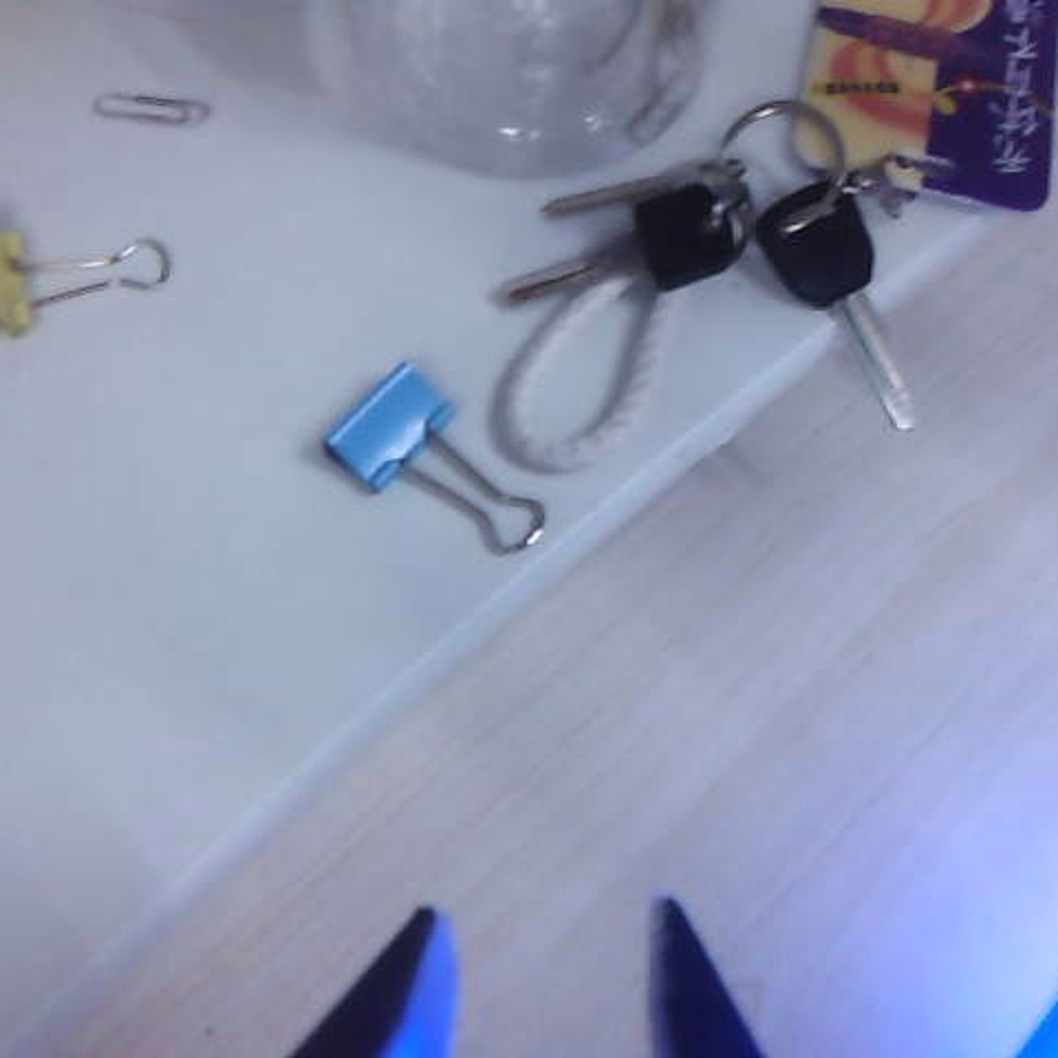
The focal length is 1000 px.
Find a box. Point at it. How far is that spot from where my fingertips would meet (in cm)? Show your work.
Where the fingertips would meet: at (553, 932), depth ≈ 9.5 cm
Box: at (505, 87), depth ≈ 25.8 cm
Forward = object depth − fingertip depth = 25.8 − 9.5 = 16.3 cm
Right of the fingertips ≈ -2.8 cm
Down from the fingertips ≈ -15.2 cm
Distance = √(forward² + right² + down²) = √(16.3² + (-2.8)² + (-15.2)²) = 22.5 cm
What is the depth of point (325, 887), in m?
0.242
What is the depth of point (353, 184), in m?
0.245
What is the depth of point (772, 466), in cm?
29.6
